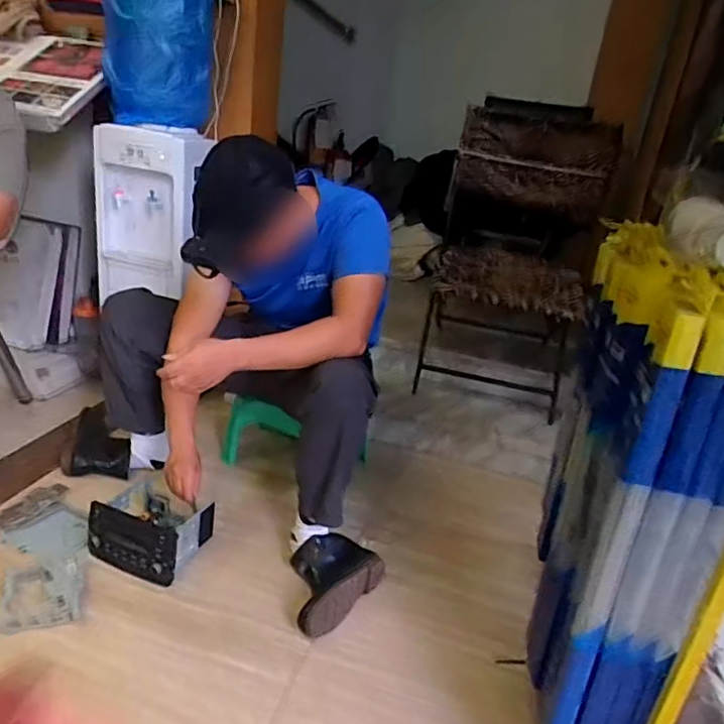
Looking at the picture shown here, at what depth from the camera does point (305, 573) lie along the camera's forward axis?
1195 millimetres

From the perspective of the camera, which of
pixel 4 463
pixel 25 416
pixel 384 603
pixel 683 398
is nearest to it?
pixel 683 398

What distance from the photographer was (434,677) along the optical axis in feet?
3.372

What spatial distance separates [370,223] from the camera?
3.651 ft

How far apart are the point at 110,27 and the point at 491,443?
143.8 cm

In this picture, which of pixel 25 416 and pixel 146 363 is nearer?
pixel 146 363

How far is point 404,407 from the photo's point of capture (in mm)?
1796

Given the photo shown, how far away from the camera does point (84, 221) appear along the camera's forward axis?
1785 millimetres

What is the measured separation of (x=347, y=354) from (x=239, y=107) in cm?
85.7

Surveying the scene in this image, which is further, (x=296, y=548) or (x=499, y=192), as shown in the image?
(x=499, y=192)

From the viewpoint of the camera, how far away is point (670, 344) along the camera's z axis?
0.572 metres

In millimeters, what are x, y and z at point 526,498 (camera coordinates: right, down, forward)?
(415, 344, 1437)

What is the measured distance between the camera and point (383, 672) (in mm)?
1021

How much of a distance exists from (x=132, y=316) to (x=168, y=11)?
28.68 inches

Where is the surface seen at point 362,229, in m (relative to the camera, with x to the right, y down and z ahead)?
(0.001, -0.257, 1.106)

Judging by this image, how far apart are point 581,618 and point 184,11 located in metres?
1.486

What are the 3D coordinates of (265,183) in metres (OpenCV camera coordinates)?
(-0.171, -0.318, 1.016)

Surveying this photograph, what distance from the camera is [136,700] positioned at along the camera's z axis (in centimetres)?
90.8

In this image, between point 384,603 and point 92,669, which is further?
point 384,603

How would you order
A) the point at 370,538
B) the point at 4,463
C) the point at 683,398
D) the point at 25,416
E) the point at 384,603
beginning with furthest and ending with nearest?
1. the point at 25,416
2. the point at 4,463
3. the point at 370,538
4. the point at 384,603
5. the point at 683,398

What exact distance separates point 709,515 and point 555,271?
3.272 feet

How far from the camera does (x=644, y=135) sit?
169.2cm

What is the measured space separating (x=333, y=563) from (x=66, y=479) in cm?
67.3
